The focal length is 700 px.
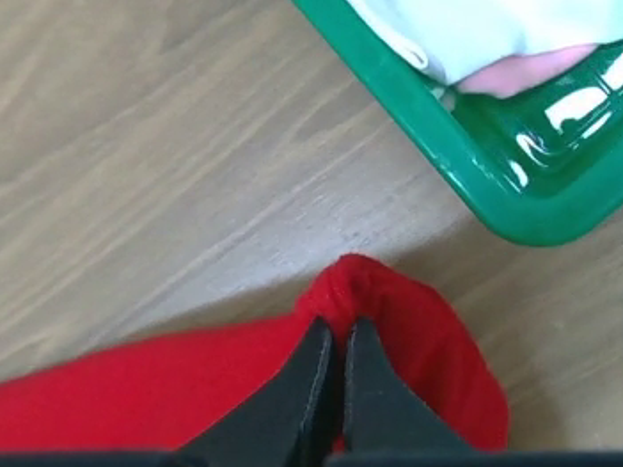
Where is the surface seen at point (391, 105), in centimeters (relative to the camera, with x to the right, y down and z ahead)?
(2.0, -3.2, 17.4)

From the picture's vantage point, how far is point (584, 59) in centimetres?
20.6

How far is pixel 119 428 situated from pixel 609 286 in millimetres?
194

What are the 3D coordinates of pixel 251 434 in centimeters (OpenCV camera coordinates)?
(-0.7, 2.5, 8.7)

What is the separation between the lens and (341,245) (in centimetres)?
24.9

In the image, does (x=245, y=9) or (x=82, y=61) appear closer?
(x=245, y=9)

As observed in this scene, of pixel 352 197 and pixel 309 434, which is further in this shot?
pixel 352 197

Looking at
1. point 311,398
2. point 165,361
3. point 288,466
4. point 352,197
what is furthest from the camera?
point 165,361

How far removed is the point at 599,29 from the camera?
199 millimetres

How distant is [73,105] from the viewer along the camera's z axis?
284 millimetres

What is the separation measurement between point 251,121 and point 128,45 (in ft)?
0.193

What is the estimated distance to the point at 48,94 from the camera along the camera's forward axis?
288 millimetres

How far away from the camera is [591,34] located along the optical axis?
7.89 inches

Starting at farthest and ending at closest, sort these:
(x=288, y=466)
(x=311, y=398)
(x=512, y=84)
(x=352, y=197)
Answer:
(x=352, y=197), (x=512, y=84), (x=311, y=398), (x=288, y=466)

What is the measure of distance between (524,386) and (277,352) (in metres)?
0.088

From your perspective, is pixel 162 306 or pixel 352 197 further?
pixel 162 306

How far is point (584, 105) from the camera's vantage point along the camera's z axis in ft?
0.689

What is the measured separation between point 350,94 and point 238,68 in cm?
4.4

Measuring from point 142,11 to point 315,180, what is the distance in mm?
93

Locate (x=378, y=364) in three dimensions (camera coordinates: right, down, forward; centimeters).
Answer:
(1.1, 2.2, 11.4)

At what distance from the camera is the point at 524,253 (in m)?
0.226

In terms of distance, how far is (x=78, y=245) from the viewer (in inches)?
11.45

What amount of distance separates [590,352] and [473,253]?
0.050 meters
